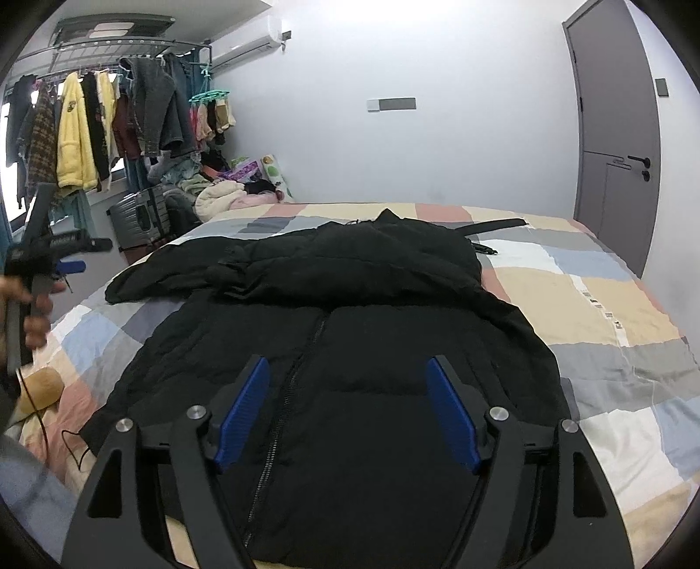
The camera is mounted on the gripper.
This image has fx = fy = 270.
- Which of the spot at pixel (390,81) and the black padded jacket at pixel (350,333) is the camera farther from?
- Farther: the spot at pixel (390,81)
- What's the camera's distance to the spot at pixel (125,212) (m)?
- That's 1.505 meters.
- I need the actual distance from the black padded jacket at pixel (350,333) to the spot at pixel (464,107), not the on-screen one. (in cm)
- About 182.9 centimeters, straight-line.
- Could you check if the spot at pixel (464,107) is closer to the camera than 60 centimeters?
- no
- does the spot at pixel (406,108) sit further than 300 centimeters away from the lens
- no
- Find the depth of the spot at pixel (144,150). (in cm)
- Roughly 127.9 centimeters.
